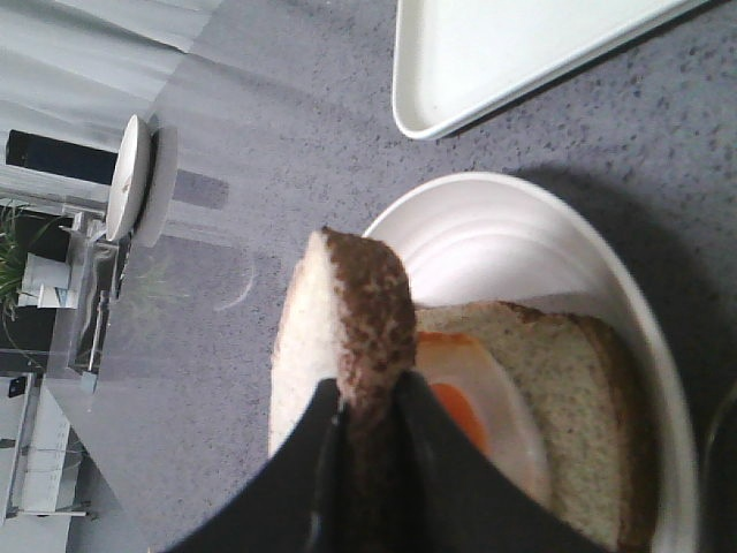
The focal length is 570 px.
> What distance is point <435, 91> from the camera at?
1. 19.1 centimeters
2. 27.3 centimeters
2
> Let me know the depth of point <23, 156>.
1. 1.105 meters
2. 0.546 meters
1
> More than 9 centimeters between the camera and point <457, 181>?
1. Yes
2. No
1
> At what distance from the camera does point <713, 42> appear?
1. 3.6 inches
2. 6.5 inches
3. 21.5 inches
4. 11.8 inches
2
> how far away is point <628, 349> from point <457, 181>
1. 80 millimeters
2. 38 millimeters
1
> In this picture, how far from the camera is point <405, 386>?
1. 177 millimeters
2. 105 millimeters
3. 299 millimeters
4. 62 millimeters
2
